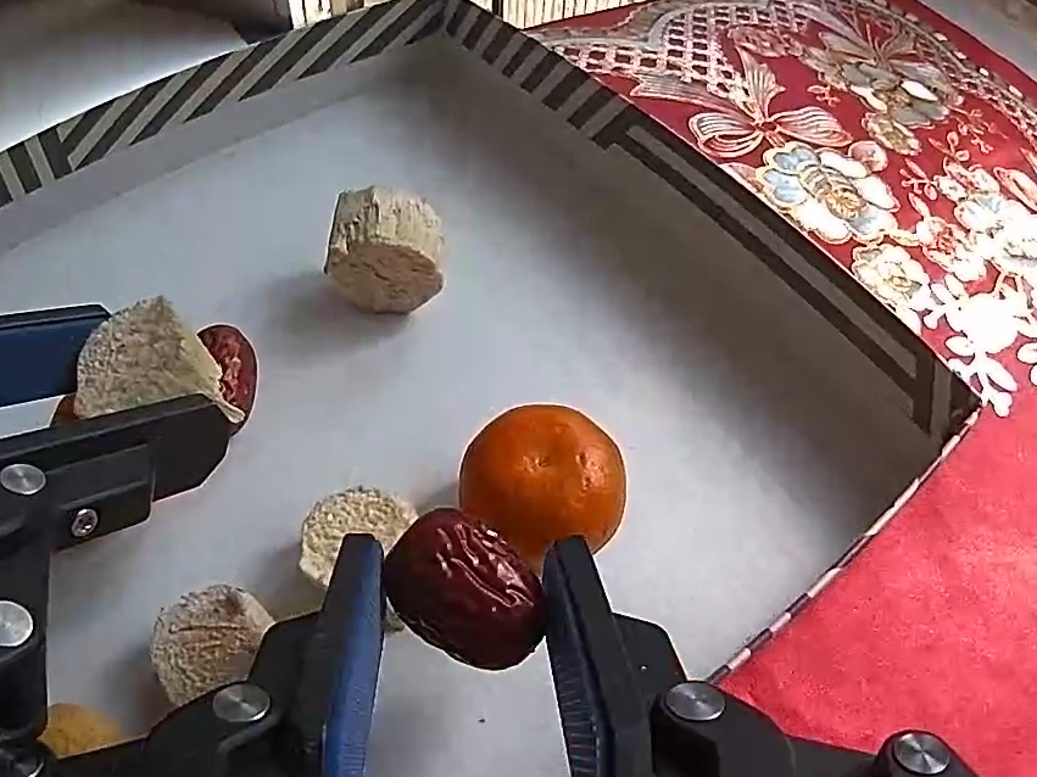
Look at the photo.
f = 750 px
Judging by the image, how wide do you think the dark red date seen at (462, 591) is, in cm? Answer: Around 2.7 cm across.
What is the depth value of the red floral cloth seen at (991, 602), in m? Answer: Approximately 0.145 m.
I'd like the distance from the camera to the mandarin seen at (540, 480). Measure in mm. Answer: Somewhere near 139 mm.
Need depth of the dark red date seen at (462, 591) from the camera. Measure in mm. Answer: 109 mm, roughly.
